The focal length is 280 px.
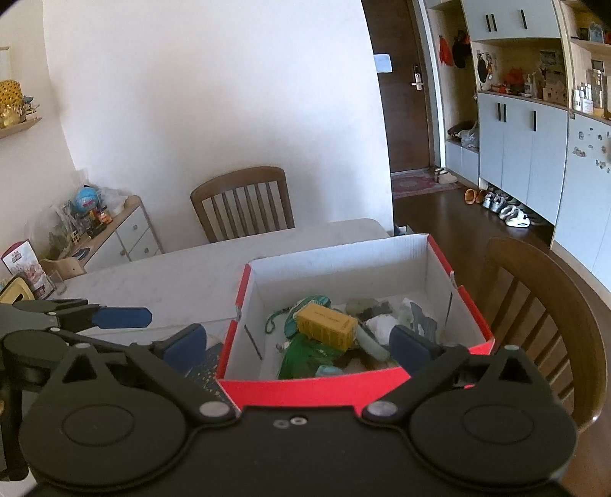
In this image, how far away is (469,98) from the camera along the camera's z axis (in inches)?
88.01

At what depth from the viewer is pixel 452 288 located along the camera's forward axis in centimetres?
31.1

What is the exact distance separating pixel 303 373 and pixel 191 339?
25.8 cm

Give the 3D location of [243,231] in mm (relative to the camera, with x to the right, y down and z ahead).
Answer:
(-272, -146, 1375)

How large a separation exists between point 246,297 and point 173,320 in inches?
9.03

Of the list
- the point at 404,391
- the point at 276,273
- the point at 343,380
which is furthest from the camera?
the point at 276,273

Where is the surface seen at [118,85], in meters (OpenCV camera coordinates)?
(-0.868, -0.844, 0.964)

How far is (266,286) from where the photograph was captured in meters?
0.443

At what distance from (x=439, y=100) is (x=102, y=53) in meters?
2.860

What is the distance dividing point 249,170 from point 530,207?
1.951 m

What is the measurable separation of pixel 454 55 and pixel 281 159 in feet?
7.822

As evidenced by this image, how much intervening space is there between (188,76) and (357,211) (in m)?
1.074

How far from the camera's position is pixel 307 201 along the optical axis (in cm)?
140.0

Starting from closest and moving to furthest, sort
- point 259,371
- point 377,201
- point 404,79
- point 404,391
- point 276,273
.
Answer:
point 404,391 < point 259,371 < point 276,273 < point 377,201 < point 404,79

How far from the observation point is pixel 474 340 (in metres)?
0.255

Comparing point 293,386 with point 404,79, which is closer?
point 293,386

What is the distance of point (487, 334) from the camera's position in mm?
230

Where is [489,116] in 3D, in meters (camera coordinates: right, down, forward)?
(1.535, -1.169, 1.695)

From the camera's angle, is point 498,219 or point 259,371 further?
point 498,219

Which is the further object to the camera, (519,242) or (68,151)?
(68,151)

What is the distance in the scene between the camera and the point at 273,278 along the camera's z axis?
435 mm

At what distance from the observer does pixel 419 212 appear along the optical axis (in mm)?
2225

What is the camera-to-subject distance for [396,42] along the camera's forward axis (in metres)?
2.134
